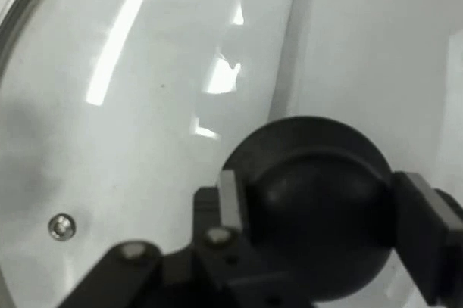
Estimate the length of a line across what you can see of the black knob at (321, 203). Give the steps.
Physical span ≈ 5.5 cm
Edges: (249, 135), (384, 262)
Span in the image = √((384 − 249)² + (262 − 135)²) = 185 px
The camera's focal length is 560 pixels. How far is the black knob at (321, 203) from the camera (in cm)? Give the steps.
Distance = focal length × physical span / span in the image = 560 × 5.5 / 185 = 16.6 cm
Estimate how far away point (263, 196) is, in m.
0.157
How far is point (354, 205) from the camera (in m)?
0.156
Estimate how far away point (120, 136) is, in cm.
21.0
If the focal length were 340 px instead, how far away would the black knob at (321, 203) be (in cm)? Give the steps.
Distance = focal length × physical span / span in the image = 340 × 5.5 / 185 = 10.1 cm
